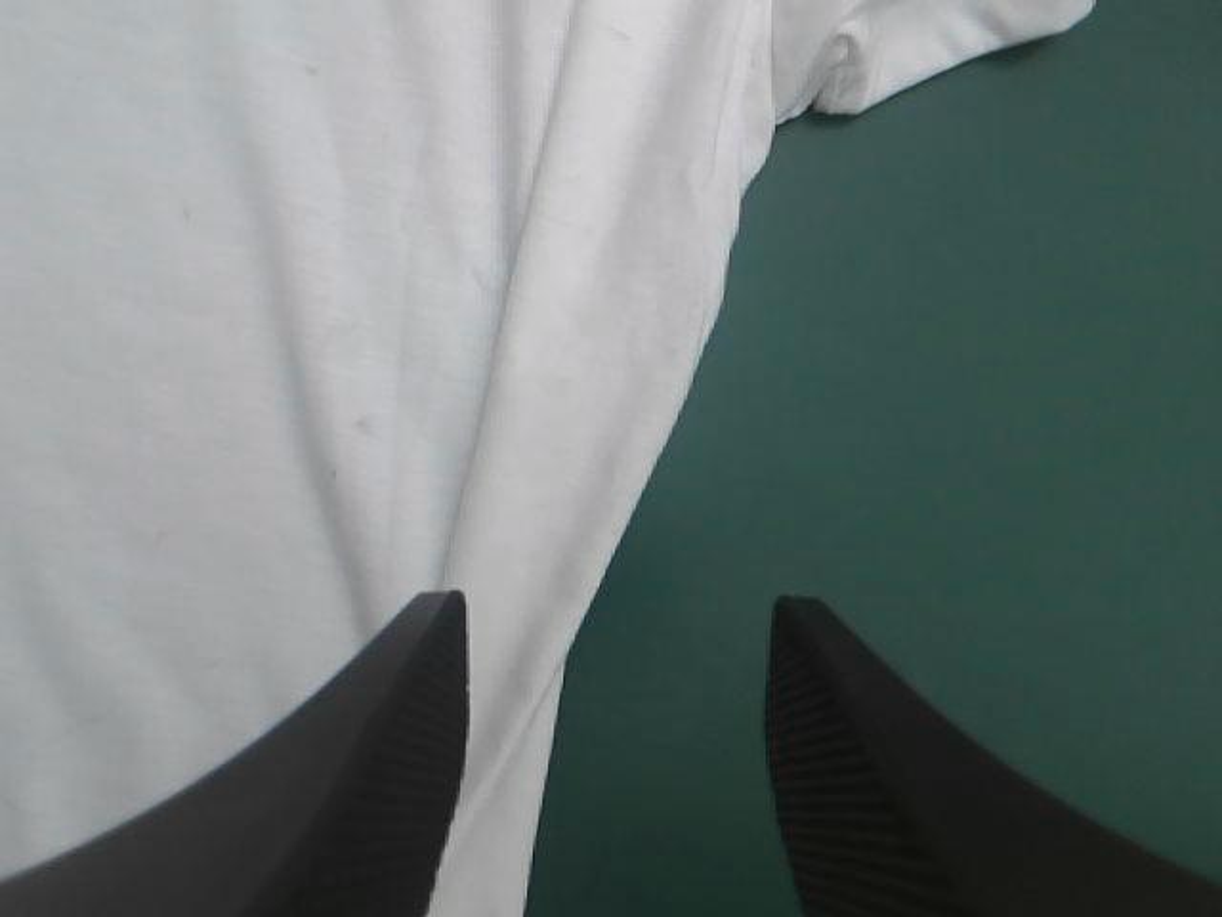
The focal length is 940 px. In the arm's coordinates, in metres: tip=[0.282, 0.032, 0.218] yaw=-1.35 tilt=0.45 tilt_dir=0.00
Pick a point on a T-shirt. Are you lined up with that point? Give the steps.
T-shirt: at (363, 272)
Spot straight below the gripper: (559, 572)
Gap right in the picture ~ -0.054 m
Gap up in the picture ~ 0.078 m
Picture right, in the arm's axes = (cos(yaw), sin(yaw)) = (cos(-1.35), sin(-1.35)) = (0.219, -0.976)
Picture up, in the arm's axes = (-sin(yaw), cos(yaw)) = (0.976, 0.219)
Move = gap right * picture right + gap up * picture up = -0.054 * (0.219, -0.976) + 0.078 * (0.976, 0.219) = (0.064, 0.070) m
Goal = tip + move = (0.282, 0.032) + (0.064, 0.070) = (0.346, 0.102) m
Distance to move = sqrt(0.064**2 + 0.070**2) = 0.095 m
Lined up (within 0.02 m)? 0.095 >= 0.02, so no
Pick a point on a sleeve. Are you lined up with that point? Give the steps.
Sleeve: at (846, 56)
Spot straight below the gripper: (559, 572)
Gap right in the picture ~ 0.076 m
Gap up in the picture ~ 0.143 m
Picture right, in the arm's axes = (cos(yaw), sin(yaw)) = (cos(-1.35), sin(-1.35)) = (0.219, -0.976)
Picture up, in the arm's axes = (-sin(yaw), cos(yaw)) = (0.976, 0.219)
Move = gap right * picture right + gap up * picture up = 0.076 * (0.219, -0.976) + 0.143 * (0.976, 0.219) = (0.156, -0.043) m
Goal = tip + move = (0.282, 0.032) + (0.156, -0.043) = (0.438, -0.011) m
Distance to move = sqrt(0.156**2 + (-0.043)**2) = 0.162 m
Lined up (within 0.02 m)? 0.162 >= 0.02, so no
